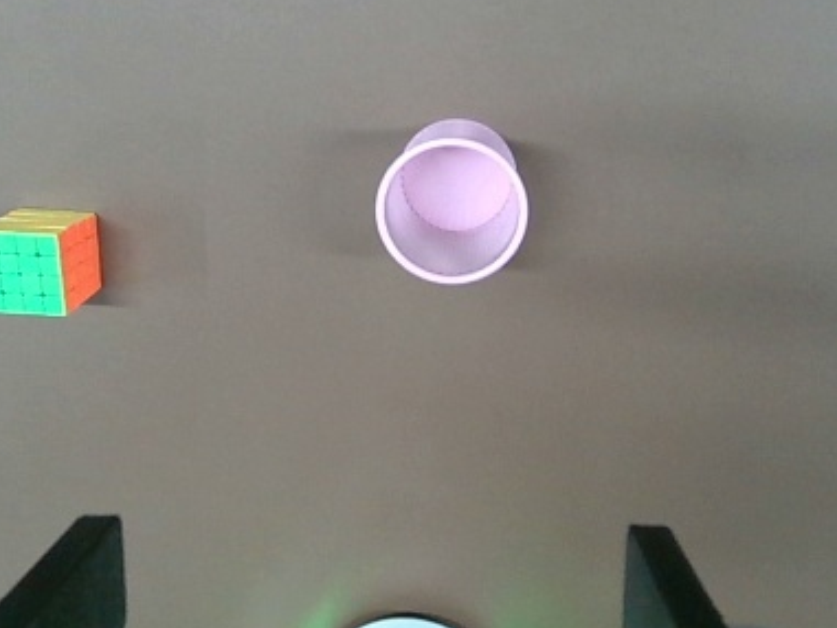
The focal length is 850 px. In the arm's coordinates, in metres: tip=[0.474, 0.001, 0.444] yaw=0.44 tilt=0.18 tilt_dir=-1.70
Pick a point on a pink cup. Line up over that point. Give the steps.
Pink cup: at (453, 203)
Where the gripper would land: (473, 197)
Gap right in the image ≈ -0.013 m
Gap up in the image ≈ -0.005 m
Image right, in the arm's axes = (cos(yaw), sin(yaw)) = (cos(0.44), sin(0.44)) = (0.905, 0.426)
Image up, in the arm's axes = (-sin(yaw), cos(yaw)) = (-0.426, 0.905)
Move = gap right × image right + gap up × image up = -0.013 × (0.905, 0.426) + (-0.005) × (-0.426, 0.905) = (-0.010, -0.010) m
Target = tip + move = (0.474, 0.001) + (-0.010, -0.010) = (0.464, -0.009) m
Length of the move = √((-0.010)² + (-0.010)²) = 0.014 m
Lined up before the move (within 0.02 m)? 0.014 < 0.02, so yes
